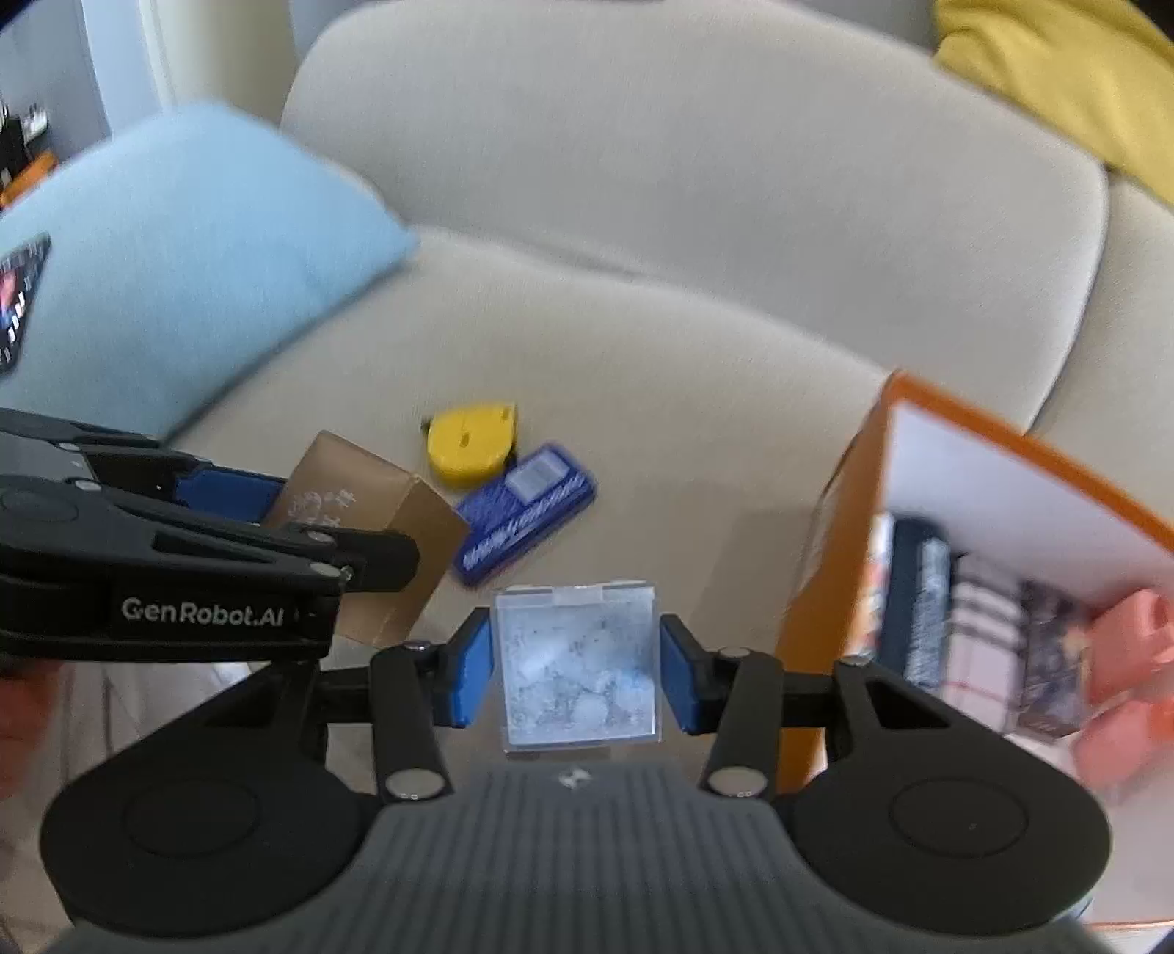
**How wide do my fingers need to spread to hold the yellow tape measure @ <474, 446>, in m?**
0.055 m

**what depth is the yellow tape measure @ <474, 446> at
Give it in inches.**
12.3 in

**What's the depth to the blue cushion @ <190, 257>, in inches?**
12.1 in

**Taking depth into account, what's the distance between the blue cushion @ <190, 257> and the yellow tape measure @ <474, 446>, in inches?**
11.3 in

